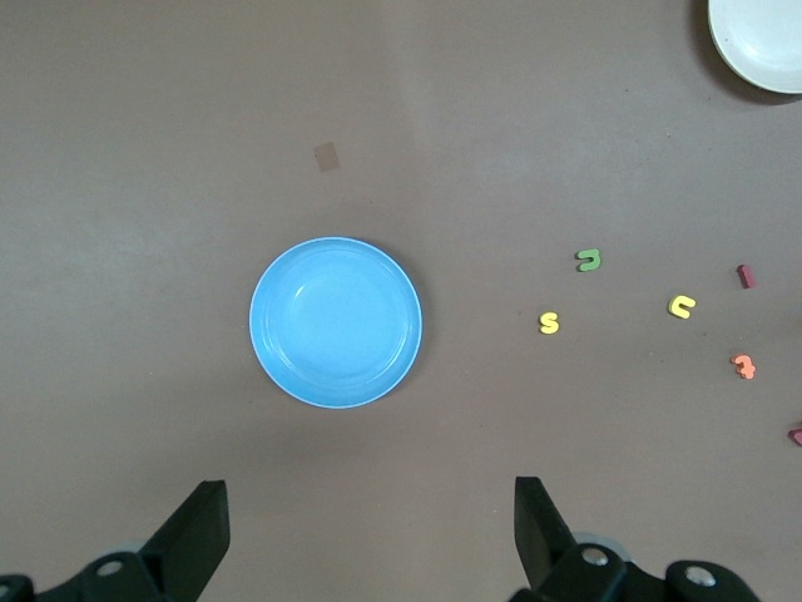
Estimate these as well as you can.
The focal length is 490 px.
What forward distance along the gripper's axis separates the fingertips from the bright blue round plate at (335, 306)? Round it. Looks like 41 cm.
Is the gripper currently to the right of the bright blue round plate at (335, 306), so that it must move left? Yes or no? Yes.
